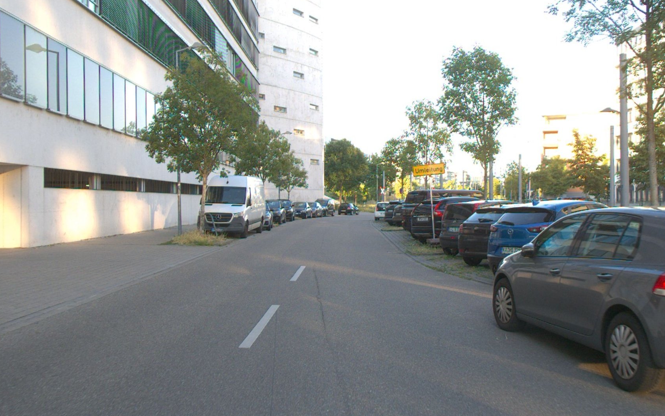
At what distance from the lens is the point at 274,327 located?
7.77 m

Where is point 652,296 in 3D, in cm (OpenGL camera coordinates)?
(252, -66, -496)

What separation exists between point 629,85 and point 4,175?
16.8m

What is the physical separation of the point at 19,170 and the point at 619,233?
1761 cm

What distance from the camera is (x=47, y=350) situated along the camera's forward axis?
6576 mm

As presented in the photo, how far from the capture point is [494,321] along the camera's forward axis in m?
8.33

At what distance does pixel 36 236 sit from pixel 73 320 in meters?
12.0

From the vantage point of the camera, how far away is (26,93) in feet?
62.0

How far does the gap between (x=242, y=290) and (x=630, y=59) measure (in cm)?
733

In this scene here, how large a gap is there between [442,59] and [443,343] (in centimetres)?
1604

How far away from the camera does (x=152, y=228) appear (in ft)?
99.9

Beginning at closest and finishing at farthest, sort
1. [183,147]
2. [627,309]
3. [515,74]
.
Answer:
1. [627,309]
2. [515,74]
3. [183,147]

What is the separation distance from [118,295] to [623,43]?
9.51 meters

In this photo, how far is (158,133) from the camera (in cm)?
2360

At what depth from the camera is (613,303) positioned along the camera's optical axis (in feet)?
18.0

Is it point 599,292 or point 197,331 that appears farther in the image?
point 197,331

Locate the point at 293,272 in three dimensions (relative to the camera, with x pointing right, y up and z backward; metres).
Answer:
(-0.87, -1.37, -14.26)

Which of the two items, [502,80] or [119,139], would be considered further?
[119,139]

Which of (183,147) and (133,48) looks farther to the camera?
(133,48)

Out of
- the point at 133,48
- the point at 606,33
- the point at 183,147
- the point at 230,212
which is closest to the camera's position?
the point at 606,33

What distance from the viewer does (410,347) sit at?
6754mm

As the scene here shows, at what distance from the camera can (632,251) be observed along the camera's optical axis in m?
5.60

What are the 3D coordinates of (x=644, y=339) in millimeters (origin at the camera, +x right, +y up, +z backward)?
(2508, -1003, -5078)
